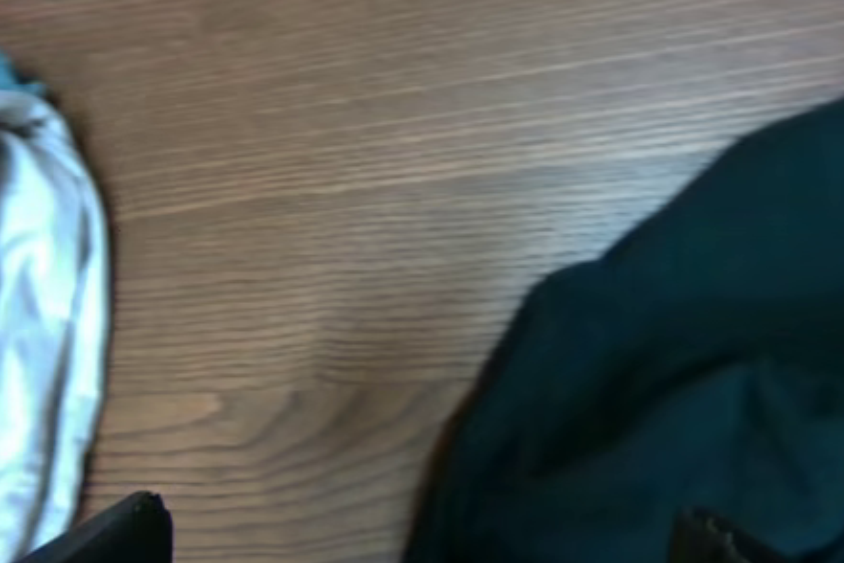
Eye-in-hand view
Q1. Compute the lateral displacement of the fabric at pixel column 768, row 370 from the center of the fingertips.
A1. 13.8 cm to the right.

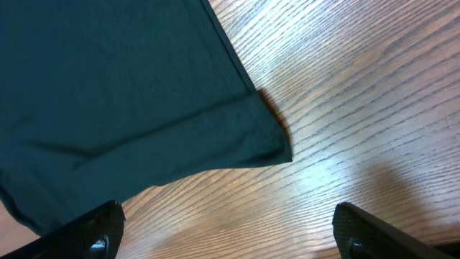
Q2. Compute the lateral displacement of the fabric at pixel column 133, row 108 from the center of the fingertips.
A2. 12.3 cm to the left.

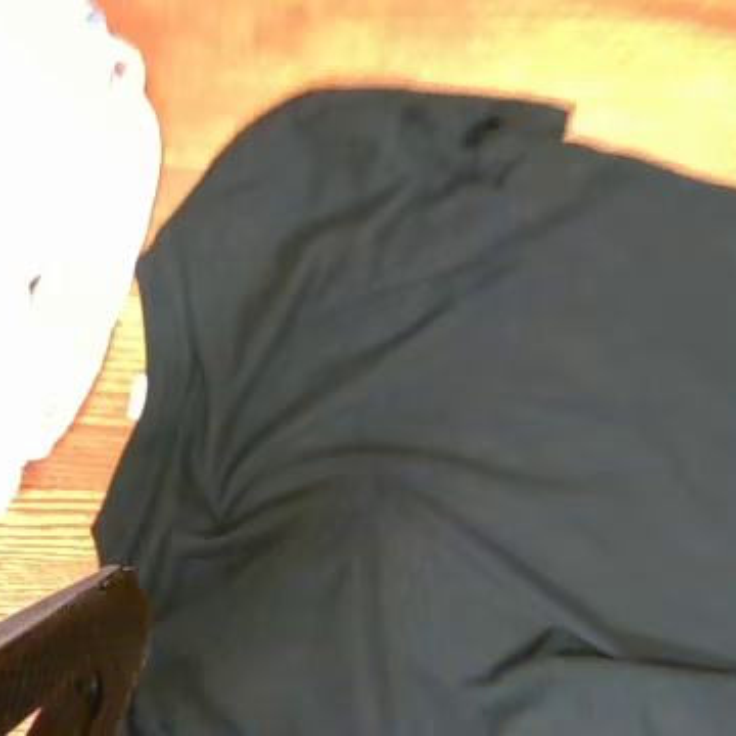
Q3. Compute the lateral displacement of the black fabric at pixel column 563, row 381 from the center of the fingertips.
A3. 6.5 cm to the right.

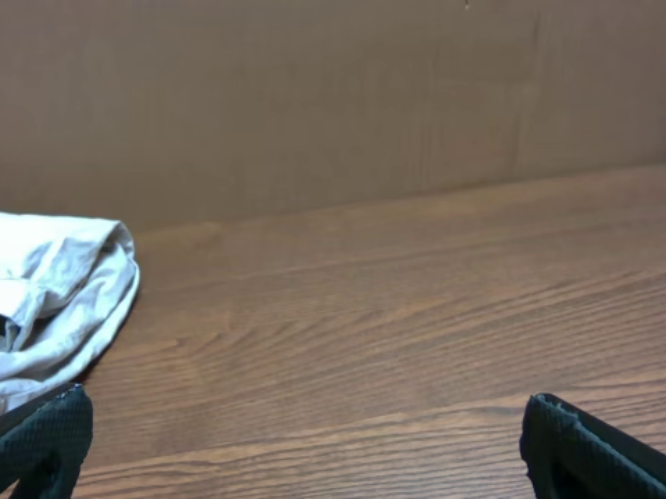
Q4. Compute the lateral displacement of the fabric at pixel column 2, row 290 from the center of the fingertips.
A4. 22.3 cm to the left.

